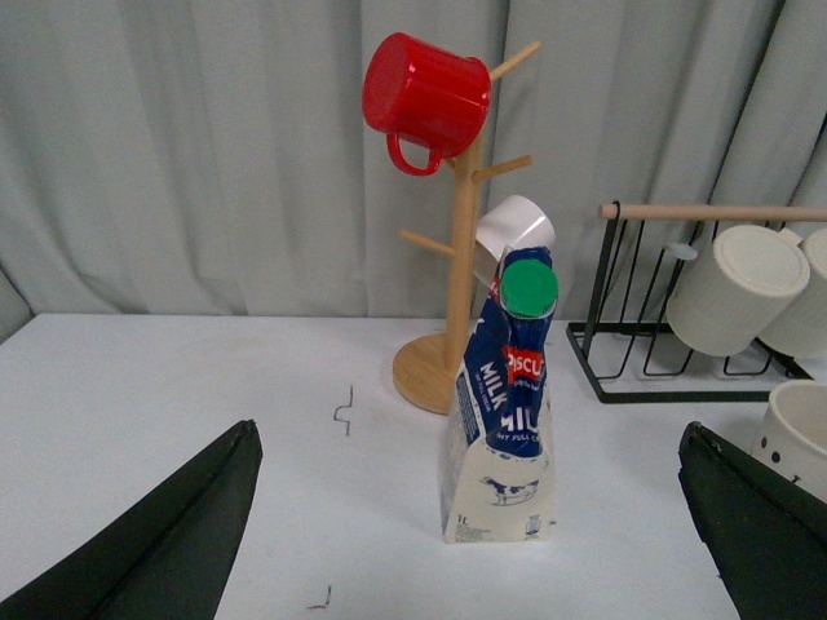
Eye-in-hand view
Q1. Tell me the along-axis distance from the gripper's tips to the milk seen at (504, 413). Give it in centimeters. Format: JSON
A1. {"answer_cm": 12.2}

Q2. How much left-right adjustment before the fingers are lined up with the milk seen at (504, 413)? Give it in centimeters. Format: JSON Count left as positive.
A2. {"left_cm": -3.7}

